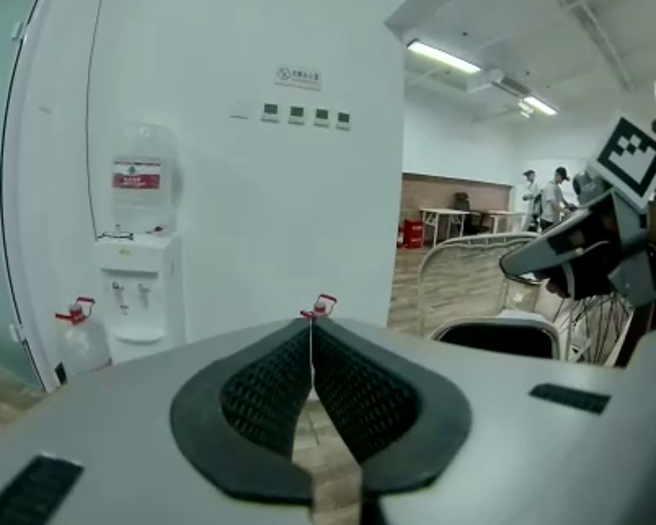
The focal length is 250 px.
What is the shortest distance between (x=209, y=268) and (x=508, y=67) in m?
5.12

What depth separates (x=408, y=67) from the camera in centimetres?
291.0

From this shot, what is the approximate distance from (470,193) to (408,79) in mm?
2784

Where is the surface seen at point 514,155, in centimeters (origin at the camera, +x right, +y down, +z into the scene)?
(460.2, -234.4, 480.5)

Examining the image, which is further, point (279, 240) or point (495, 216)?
point (495, 216)

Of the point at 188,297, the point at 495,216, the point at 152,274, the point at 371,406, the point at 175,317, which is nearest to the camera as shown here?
the point at 371,406

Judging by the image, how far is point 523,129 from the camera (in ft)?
14.44

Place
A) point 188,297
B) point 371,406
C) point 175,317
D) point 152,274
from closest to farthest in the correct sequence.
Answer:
1. point 371,406
2. point 152,274
3. point 175,317
4. point 188,297

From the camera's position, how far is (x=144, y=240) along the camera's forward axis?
0.79 metres

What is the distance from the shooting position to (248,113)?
0.95 metres

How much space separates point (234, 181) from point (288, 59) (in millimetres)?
670

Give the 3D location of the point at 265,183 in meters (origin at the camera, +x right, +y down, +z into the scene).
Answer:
(-0.297, -0.368, 1.088)

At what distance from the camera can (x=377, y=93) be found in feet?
3.69

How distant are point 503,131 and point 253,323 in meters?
6.32

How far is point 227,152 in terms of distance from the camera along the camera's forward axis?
98.3 centimetres

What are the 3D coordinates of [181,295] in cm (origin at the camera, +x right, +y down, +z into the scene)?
(-69.6, 18.6, 109.5)

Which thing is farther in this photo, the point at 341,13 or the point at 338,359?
the point at 341,13

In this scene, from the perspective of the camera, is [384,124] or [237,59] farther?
[384,124]

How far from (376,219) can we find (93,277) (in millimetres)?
1502

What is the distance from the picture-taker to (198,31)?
28.64 inches

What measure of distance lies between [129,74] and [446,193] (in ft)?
16.64

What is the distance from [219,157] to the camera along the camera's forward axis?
0.98m

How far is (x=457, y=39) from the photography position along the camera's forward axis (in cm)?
234.5
